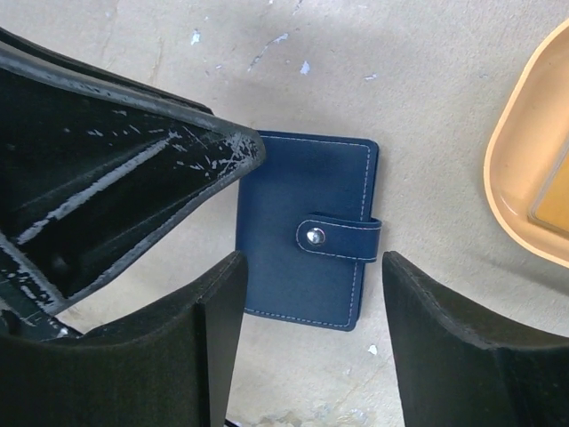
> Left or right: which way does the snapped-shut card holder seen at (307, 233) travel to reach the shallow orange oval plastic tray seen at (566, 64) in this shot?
Right.
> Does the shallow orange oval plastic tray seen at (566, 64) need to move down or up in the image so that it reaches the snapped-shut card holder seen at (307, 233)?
Down.
